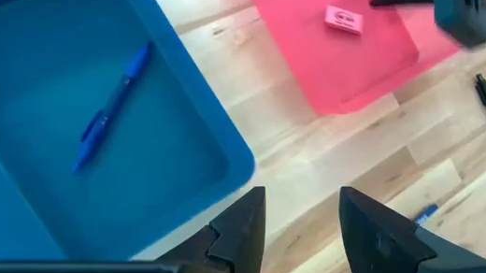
### If the rule is 'grab the black pen at column 484, row 92 unless it is farther from the camera than the blue pen at column 93, row 136', should the black pen at column 484, row 92 be grabbed?
No.

### Laying a cloth over one half of the frame, left or right, which half leaves the black pen at column 484, row 92 covered?
Right.

### Rotate the picture 90 degrees anticlockwise: which edge, bottom or top, is the blue translucent plastic bin at column 66, row 29 now closer to?
Bottom.

### Would it be wrong to deny that the blue pen at column 93, row 136 is to the left of the black pen at column 484, row 92, from the camera's perspective?
Yes.

### Sorting the blue pen at column 93, row 136 and the black pen at column 484, row 92 by pixel row counted from the top, smallest first, which ends up first in the list: the black pen at column 484, row 92 or the blue pen at column 93, row 136?
The black pen.

